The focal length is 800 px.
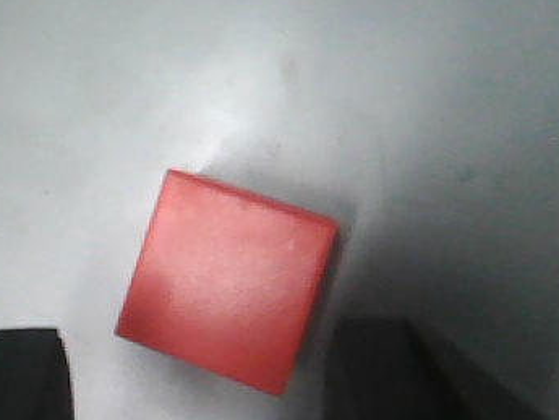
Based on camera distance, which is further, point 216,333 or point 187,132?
point 187,132

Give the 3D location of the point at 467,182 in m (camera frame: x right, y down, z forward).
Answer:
(0.041, -0.006, 0.186)

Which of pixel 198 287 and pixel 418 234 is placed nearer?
pixel 198 287

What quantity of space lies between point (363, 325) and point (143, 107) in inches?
3.72

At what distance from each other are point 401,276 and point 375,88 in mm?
43

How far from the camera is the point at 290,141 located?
0.189 meters

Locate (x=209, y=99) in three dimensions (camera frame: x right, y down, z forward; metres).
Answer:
(-0.016, -0.026, 0.189)

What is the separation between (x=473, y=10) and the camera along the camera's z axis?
0.611 ft

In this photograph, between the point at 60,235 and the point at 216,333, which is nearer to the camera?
the point at 216,333

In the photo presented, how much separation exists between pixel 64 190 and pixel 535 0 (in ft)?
0.379

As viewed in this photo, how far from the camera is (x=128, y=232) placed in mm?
188

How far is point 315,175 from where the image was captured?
7.43 inches

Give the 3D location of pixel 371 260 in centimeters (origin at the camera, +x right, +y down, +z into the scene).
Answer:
(2.1, 1.1, 18.8)

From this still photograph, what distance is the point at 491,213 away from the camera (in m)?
0.186

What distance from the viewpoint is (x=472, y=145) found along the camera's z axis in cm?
18.6

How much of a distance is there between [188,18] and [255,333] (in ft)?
0.266

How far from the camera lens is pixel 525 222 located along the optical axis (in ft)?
0.608

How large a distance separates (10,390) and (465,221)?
12.0 cm

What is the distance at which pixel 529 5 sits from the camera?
0.608 feet

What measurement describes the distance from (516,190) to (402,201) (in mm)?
24

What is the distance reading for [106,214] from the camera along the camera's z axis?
18.8 cm
